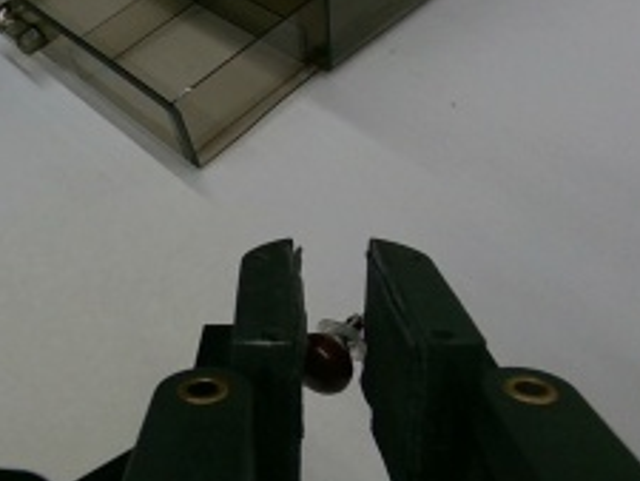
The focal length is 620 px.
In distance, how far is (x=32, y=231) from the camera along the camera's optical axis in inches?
8.46

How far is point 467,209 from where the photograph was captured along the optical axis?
0.692 ft

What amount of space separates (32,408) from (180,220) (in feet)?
0.253

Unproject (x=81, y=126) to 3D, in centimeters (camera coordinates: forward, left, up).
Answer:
(24.5, 9.7, 4.6)

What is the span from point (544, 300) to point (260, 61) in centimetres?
12.7

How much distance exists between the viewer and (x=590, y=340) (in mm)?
182

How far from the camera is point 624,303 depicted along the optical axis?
18.8 centimetres

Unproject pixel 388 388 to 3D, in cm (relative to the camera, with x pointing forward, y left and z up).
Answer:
(8.4, -0.9, -2.0)

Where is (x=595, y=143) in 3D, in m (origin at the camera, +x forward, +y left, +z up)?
(0.226, -0.097, 0.034)

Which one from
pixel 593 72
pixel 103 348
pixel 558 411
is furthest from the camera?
pixel 593 72

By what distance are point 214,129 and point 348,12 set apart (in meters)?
0.068

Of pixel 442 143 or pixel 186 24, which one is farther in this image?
pixel 186 24

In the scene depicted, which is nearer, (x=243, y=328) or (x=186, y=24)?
(x=243, y=328)

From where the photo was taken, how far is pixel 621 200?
0.210 m

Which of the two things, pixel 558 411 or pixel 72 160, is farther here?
pixel 72 160

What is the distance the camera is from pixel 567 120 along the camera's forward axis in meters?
0.232

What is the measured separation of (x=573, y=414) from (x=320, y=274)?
0.136 m

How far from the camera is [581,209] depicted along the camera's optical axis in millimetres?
209

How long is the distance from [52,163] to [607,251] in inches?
7.85

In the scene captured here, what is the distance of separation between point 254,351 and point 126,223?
15.6 centimetres

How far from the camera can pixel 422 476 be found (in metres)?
0.076

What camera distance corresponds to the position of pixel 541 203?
21.1 centimetres

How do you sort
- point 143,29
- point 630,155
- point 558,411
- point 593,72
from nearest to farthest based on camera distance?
point 558,411 → point 630,155 → point 593,72 → point 143,29
